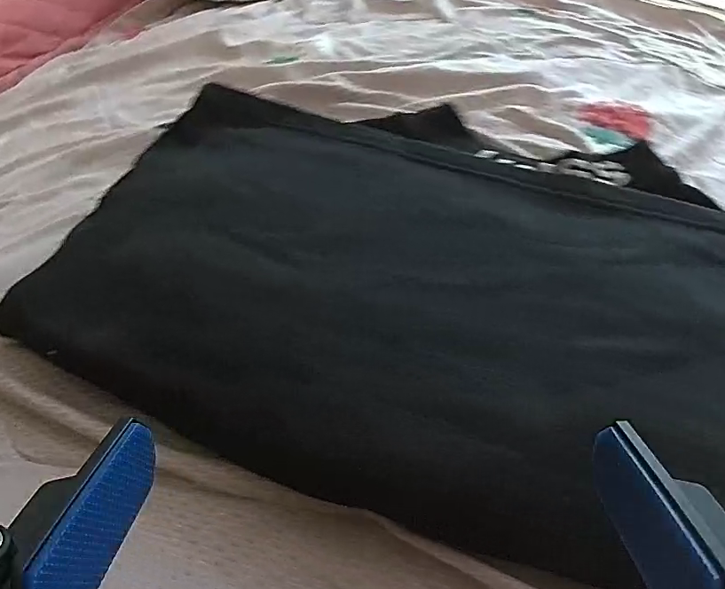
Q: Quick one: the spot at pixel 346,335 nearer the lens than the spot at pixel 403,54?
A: yes
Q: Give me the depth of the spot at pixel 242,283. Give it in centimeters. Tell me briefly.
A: Estimated at 21.3 cm.
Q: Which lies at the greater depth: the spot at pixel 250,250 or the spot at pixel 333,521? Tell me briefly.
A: Looks like the spot at pixel 250,250.
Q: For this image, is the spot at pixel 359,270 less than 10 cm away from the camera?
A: no
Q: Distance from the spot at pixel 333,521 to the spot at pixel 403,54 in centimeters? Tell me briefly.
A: Estimated: 41.3 cm.
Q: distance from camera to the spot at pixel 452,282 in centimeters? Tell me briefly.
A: Maybe 22.1 cm.
